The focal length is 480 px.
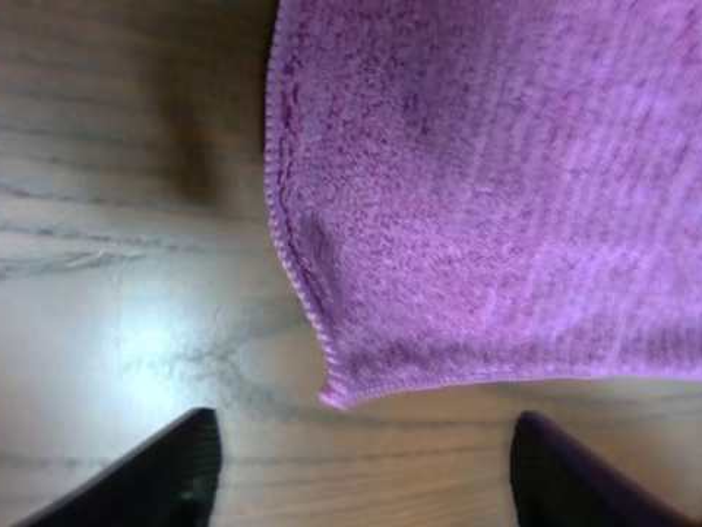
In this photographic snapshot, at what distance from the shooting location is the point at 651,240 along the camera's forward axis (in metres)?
0.193

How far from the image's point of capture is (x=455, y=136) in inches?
5.83

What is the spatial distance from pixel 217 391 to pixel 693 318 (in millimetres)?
219

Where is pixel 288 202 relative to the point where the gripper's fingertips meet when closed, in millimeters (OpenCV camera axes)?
(-19, -51, 42)

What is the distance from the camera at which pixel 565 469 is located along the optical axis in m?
0.069

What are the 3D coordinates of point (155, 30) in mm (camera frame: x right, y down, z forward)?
(-46, -56, 113)

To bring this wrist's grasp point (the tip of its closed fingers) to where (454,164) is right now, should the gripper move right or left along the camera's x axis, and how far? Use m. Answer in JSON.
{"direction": "right", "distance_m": 0.032}

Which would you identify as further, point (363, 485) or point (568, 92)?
point (363, 485)

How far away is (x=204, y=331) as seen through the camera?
14.7 cm

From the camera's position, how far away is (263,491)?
0.179m

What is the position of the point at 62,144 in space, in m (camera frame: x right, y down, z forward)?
(-0.070, -0.029, 0.116)

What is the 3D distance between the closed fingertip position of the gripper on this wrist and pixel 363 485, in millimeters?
115

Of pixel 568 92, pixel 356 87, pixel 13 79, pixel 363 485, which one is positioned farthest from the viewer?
pixel 363 485

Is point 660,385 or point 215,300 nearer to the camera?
point 215,300

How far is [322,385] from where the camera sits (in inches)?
6.65

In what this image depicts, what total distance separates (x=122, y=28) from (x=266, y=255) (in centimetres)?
6.8

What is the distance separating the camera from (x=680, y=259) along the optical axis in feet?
0.667

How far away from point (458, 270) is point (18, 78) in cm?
13.6

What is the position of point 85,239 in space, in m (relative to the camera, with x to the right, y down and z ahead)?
(-0.070, -0.006, 0.126)

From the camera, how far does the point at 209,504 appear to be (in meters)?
0.091

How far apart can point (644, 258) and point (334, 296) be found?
13.6cm

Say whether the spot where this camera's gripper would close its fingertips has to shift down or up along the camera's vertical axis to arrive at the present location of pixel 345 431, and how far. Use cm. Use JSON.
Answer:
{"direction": "down", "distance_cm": 3.0}

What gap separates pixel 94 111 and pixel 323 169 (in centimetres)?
6.0

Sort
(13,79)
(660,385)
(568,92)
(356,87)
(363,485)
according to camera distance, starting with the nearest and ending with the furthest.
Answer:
1. (13,79)
2. (356,87)
3. (568,92)
4. (363,485)
5. (660,385)

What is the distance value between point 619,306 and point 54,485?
0.732 feet

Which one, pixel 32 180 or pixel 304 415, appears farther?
pixel 304 415

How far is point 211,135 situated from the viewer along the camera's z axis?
0.126 m
